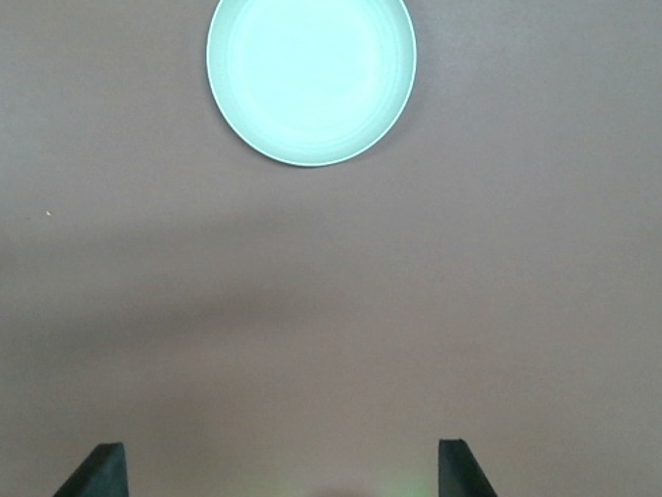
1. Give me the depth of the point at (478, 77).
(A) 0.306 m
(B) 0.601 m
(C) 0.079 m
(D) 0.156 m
(B) 0.601 m
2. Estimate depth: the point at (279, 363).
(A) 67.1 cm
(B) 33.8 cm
(A) 67.1 cm
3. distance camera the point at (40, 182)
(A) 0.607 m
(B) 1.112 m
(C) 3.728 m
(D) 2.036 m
(A) 0.607 m
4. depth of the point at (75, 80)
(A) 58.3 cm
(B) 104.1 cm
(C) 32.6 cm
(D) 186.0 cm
(A) 58.3 cm
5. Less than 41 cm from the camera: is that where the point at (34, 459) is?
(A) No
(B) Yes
(A) No
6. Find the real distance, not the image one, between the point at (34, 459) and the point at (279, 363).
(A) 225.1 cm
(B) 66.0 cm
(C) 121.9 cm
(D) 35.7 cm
(D) 35.7 cm
